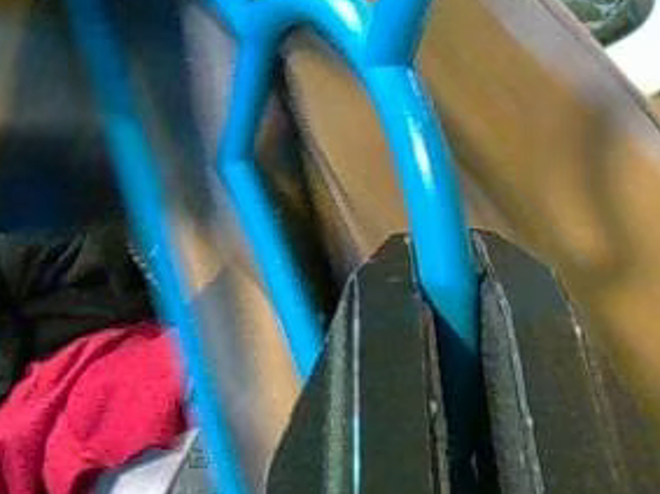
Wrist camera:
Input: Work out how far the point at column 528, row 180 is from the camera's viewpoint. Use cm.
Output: It's 11.9 cm away.
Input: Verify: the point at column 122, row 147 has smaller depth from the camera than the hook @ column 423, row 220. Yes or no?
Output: no
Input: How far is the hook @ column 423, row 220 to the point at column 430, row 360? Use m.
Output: I'd say 0.015 m.
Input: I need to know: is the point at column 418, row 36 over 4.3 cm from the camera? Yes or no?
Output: yes
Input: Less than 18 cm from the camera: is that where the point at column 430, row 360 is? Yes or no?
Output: yes
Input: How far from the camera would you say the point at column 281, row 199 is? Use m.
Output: I'd estimate 0.136 m.
